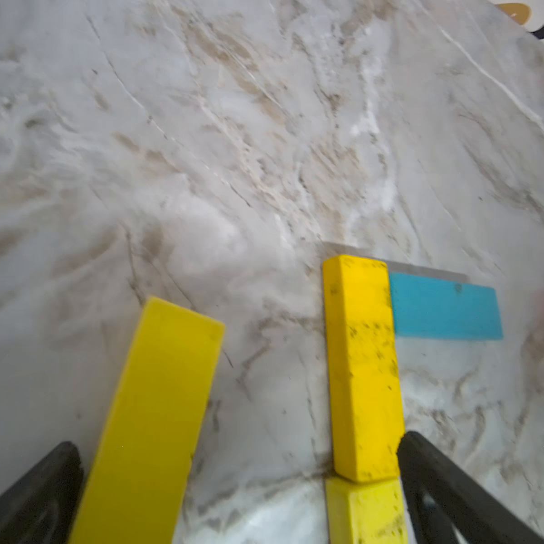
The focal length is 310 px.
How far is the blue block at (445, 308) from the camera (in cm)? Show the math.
True size: about 3.1 cm
Opposite edges: (443, 339), (447, 280)
Size in the image = sqrt((447 - 443)^2 + (339 - 280)^2) = 59 px
Distance from the camera = focal length * true size / size in the image = 310 * 3.1 / 59 = 16.3 cm
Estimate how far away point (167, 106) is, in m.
0.137
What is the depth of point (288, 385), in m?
0.134
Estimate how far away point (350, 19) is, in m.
0.204
